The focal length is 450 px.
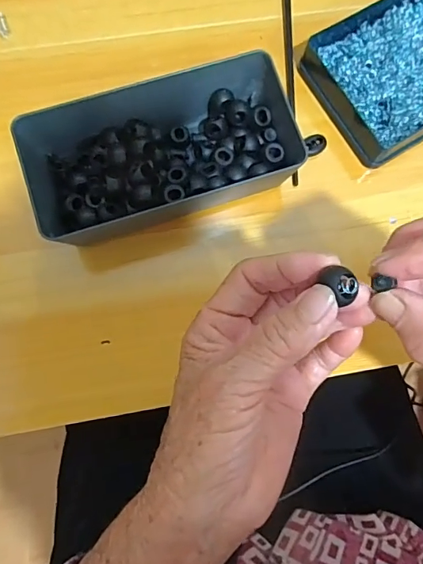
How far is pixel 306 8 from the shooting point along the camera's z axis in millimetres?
372

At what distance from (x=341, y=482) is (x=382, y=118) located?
30.3 centimetres

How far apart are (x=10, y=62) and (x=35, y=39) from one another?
2.8cm

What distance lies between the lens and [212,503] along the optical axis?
0.189 meters

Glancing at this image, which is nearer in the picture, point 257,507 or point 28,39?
point 257,507

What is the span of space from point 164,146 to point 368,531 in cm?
34.4

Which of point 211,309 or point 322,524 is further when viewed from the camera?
point 322,524

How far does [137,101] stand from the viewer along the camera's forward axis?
333mm

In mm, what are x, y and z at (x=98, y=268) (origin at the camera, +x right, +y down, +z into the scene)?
(-93, -12, 377)

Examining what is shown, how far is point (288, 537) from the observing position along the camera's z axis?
0.344 meters

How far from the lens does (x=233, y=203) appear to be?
347 mm

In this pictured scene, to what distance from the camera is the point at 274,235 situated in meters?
0.340

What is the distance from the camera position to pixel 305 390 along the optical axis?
0.786 feet

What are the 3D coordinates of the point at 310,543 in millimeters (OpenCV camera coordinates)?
(76, 199, 340)

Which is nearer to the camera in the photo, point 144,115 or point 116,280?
point 144,115

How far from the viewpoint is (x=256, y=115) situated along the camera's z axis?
1.071 ft

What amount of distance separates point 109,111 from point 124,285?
14.0cm

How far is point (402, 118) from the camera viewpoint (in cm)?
33.9

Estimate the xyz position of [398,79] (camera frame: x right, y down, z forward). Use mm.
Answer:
(145, -156, 340)

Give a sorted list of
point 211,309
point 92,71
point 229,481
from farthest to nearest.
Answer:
point 92,71, point 211,309, point 229,481

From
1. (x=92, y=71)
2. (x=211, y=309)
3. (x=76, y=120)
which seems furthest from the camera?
(x=92, y=71)

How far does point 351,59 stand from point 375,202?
115mm

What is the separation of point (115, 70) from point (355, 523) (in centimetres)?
41.8
